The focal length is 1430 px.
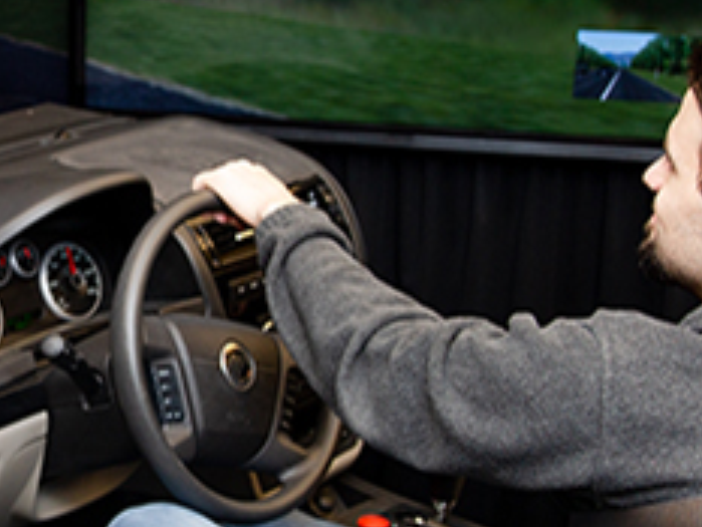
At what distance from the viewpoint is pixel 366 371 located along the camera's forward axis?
1.39 metres

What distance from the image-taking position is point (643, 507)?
50.9 inches

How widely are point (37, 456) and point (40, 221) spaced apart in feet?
1.02

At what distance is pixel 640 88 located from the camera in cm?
276

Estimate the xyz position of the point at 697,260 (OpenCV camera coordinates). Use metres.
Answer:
(0.30, 0.00, 1.39)

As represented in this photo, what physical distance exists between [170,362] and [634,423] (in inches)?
24.1

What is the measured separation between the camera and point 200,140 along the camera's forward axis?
2332 mm

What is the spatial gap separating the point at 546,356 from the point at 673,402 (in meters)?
0.11

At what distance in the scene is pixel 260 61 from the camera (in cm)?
279

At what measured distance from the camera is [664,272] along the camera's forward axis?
1.43 meters

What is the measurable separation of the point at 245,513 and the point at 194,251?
1.42 ft

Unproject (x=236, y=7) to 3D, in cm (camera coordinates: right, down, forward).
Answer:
(-22, -49, 275)

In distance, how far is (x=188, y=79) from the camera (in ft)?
9.13

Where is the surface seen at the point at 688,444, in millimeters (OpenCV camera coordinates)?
(272, 150, 1291)

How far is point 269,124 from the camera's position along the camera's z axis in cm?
282

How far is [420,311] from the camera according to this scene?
143 centimetres
